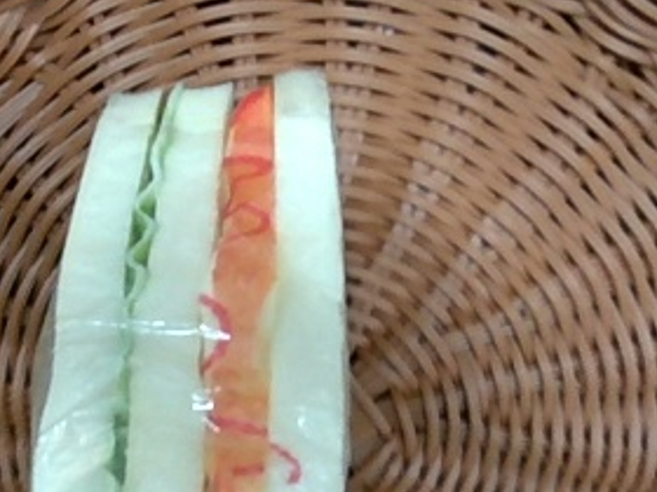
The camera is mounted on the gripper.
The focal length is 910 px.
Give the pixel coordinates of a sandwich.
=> (193, 462)
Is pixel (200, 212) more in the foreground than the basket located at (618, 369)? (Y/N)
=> Y
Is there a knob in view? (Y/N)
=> N
